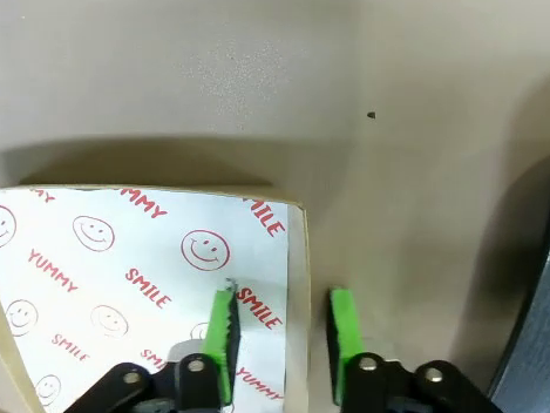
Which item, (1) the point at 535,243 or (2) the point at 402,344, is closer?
(1) the point at 535,243

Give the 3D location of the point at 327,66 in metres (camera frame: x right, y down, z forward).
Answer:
(0.016, -0.041, 0.121)

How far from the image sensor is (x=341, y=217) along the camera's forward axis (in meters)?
0.141

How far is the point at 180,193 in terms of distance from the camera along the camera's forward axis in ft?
0.460

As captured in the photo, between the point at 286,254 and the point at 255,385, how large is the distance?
0.073 m

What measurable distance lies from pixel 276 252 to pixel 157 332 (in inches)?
2.68

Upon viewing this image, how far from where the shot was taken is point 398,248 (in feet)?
0.474

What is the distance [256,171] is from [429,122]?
58 mm

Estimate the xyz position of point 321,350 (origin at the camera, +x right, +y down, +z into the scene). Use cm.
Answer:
(1.9, 5.9, 16.7)

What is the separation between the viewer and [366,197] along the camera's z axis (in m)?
0.137

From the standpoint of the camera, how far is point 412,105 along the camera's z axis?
123 millimetres

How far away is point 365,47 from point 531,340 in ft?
0.450

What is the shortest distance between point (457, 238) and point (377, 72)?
0.213ft

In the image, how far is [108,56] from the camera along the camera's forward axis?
0.125 meters

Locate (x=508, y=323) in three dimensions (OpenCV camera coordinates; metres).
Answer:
(0.097, 0.049, 0.154)

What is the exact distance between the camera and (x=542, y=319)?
14.7cm

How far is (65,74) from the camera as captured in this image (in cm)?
12.9

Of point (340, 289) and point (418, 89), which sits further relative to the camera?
point (340, 289)

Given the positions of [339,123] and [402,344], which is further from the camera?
[402,344]

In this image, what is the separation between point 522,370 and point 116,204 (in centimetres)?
18.4

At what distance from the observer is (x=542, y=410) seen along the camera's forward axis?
0.171 metres
